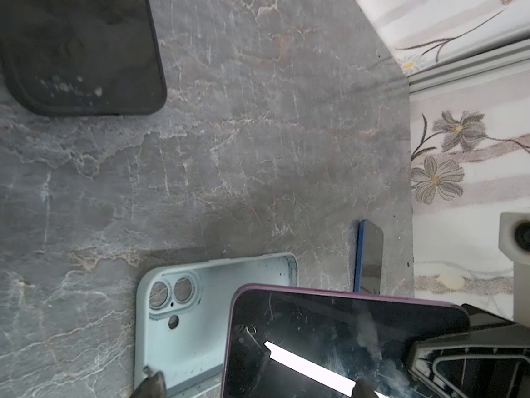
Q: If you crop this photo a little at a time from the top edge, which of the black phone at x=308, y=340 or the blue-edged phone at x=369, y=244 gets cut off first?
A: the blue-edged phone
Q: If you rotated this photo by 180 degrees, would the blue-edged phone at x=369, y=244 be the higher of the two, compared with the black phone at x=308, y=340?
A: no
